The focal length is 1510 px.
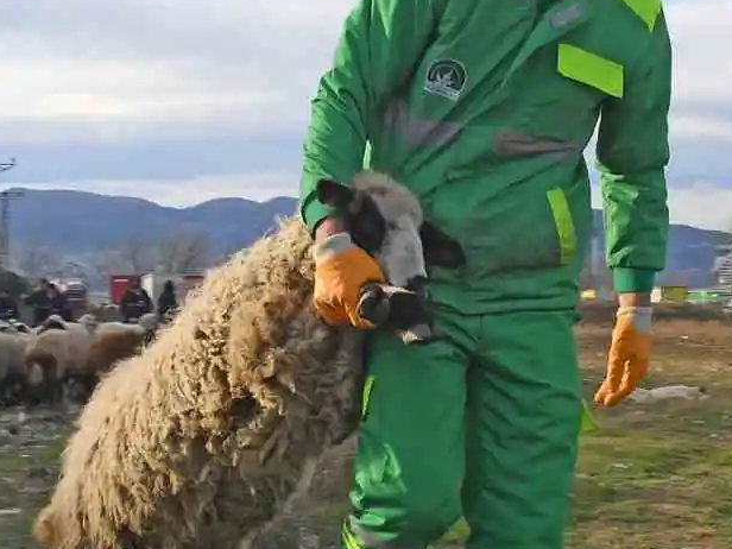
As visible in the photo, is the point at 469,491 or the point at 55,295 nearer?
the point at 469,491

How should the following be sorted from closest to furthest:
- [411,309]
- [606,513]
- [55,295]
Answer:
1. [411,309]
2. [606,513]
3. [55,295]

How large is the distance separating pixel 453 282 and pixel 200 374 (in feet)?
2.80

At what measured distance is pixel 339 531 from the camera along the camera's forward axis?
7.71 metres

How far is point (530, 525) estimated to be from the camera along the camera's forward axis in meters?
3.84

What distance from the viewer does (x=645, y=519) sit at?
8.49 meters

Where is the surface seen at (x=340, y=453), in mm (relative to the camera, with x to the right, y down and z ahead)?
(-91, 650, 5469)

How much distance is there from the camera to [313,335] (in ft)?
13.3

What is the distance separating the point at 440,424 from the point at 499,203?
60 centimetres

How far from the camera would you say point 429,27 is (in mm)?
3961

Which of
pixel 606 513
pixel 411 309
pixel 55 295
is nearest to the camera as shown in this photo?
pixel 411 309

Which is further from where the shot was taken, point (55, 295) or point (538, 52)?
point (55, 295)

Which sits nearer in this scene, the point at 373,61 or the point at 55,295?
the point at 373,61

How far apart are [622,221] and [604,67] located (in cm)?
54

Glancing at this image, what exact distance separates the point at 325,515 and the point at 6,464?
330cm

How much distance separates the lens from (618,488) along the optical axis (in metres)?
9.68

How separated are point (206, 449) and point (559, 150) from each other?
1291mm

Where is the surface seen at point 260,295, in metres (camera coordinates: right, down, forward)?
(-0.29, 0.06, 4.18)

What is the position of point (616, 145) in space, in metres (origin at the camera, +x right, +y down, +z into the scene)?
(0.70, -0.36, 4.21)

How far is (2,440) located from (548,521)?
30.0ft

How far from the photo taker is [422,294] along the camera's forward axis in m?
3.72

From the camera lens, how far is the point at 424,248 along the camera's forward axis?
387cm

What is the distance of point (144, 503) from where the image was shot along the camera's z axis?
4377 mm
